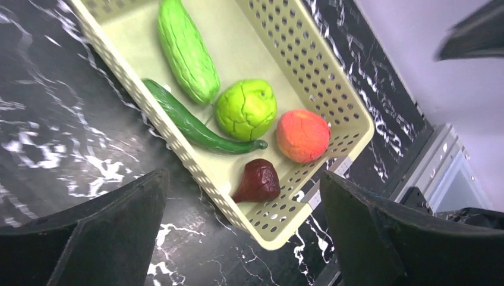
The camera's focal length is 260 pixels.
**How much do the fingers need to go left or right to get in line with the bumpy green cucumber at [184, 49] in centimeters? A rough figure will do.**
Left: 6 centimetres.

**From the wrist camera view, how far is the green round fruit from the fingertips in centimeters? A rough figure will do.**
13 centimetres.

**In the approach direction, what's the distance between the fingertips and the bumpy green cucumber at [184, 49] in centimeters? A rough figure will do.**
16 centimetres.

